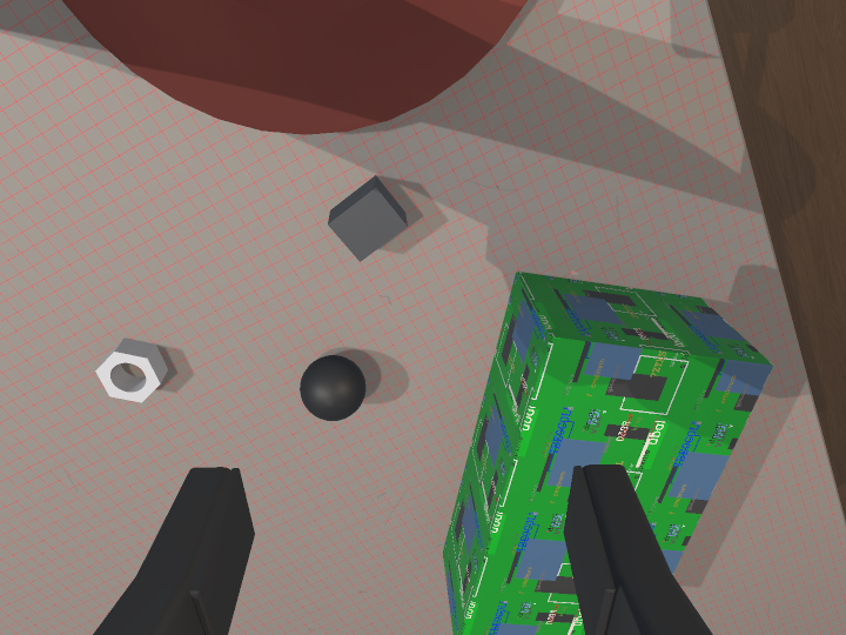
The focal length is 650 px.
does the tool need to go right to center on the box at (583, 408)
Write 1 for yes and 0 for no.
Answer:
1
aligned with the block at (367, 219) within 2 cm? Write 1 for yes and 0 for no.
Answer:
0
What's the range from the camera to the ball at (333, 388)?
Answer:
~37.3 cm
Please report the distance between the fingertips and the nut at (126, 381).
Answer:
~30.5 cm
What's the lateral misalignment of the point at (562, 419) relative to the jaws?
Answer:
right 7.5 cm
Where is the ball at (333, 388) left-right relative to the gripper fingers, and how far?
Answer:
left 4.9 cm
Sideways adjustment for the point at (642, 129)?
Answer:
right 12.3 cm
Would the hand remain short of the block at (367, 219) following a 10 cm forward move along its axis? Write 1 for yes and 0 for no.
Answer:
1
